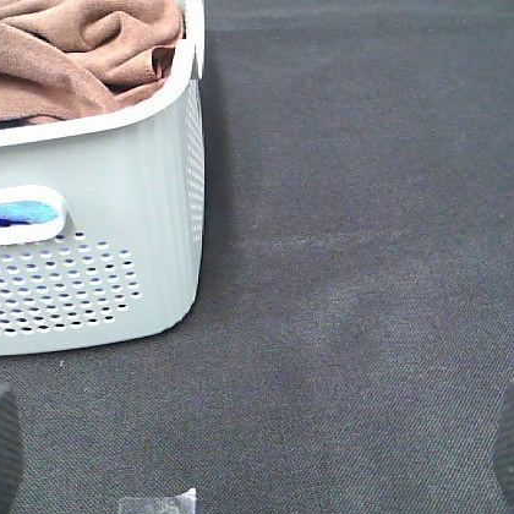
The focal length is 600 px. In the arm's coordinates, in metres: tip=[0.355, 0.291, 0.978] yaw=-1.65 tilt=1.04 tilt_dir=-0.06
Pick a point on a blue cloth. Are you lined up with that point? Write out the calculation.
Blue cloth: pixel (21, 213)
Spot straight below the gripper: below the picture
Error right in the picture ≈ -0.124 m
Error up in the picture ≈ 0.169 m
Picture right, in the arm's axes = (cos(yaw), sin(yaw)) = (cos(-1.65), sin(-1.65)) = (-0.079, -0.997)
Picture up, in the arm's axes = (-sin(yaw), cos(yaw)) = (0.997, -0.079)
Move = error right × picture right + error up × picture up = -0.124 × (-0.079, -0.997) + 0.169 × (0.997, -0.079) = (0.178, 0.110) m
Goal = tip + move = (0.355, 0.291) + (0.178, 0.110) = (0.533, 0.401) m
Length of the move = √(0.178² + 0.110²) = 0.209 m
Lined up (within 0.02 m)? 0.209 ≥ 0.02, so no
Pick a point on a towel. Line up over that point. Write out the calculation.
Towel: pixel (32, 61)
Spot straight below the gripper: below the picture
Error right in the picture ≈ -0.166 m
Error up in the picture ≈ 0.344 m
Picture right, in the arm's axes = (cos(yaw), sin(yaw)) = (cos(-1.65), sin(-1.65)) = (-0.079, -0.997)
Picture up, in the arm's axes = (-sin(yaw), cos(yaw)) = (0.997, -0.079)
Move = error right × picture right + error up × picture up = -0.166 × (-0.079, -0.997) + 0.344 × (0.997, -0.079) = (0.356, 0.138) m
Goal = tip + move = (0.355, 0.291) + (0.356, 0.138) = (0.711, 0.429) m
Length of the move = √(0.356² + 0.138²) = 0.382 m
Already lined up (within 0.02 m)? 0.382 ≥ 0.02, so no
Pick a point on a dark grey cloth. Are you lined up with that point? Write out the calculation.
Dark grey cloth: pixel (428, 235)
Spot straight below the gripper: below the picture
Error right in the picture ≈ 0.134 m
Error up in the picture ≈ 0.274 m
Picture right, in the arm's axes = (cos(yaw), sin(yaw)) = (cos(-1.65), sin(-1.65)) = (-0.079, -0.997)
Picture up, in the arm's axes = (-sin(yaw), cos(yaw)) = (0.997, -0.079)
Move = error right × picture right + error up × picture up = 0.134 × (-0.079, -0.997) + 0.274 × (0.997, -0.079) = (0.263, -0.155) m
Goal = tip + move = (0.355, 0.291) + (0.263, -0.155) = (0.618, 0.136) m
Length of the move = √(0.263² + (-0.155)²) = 0.305 m
Lined up (within 0.02 m)? 0.305 ≥ 0.02, so no
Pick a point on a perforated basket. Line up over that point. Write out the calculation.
Perforated basket: pixel (103, 274)
Spot straight below the gripper: below the picture
Error right in the picture ≈ -0.094 m
Error up in the picture ≈ 0.170 m
Picture right, in the arm's axes = (cos(yaw), sin(yaw)) = (cos(-1.65), sin(-1.65)) = (-0.079, -0.997)
Picture up, in the arm's axes = (-sin(yaw), cos(yaw)) = (0.997, -0.079)
Move = error right × picture right + error up × picture up = -0.094 × (-0.079, -0.997) + 0.170 × (0.997, -0.079) = (0.177, 0.080) m
Goal = tip + move = (0.355, 0.291) + (0.177, 0.080) = (0.532, 0.371) m
Length of the move = √(0.177² + 0.080²) = 0.194 m
Already lined up (within 0.02 m)? 0.194 ≥ 0.02, so no
